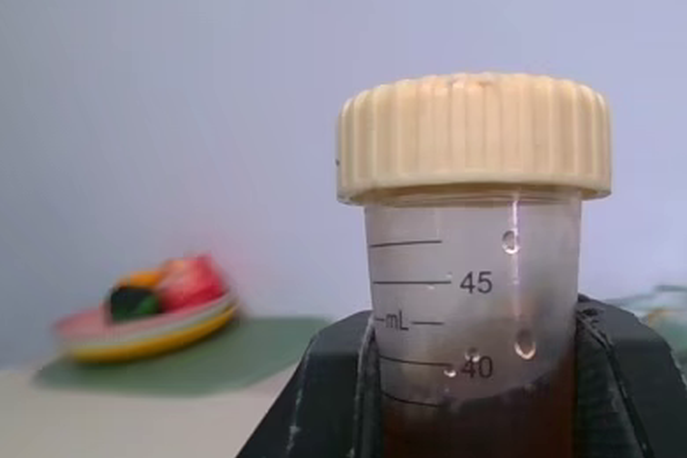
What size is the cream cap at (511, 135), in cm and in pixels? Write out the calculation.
Physical span: about 3.1 cm
Edge pixels: (338, 139), (607, 133)
Span in the image = sqrt((607 - 338)^2 + (139 - 133)^2) = 269 px
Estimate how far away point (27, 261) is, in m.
0.939
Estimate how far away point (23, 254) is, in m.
0.936
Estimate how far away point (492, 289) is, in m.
0.078
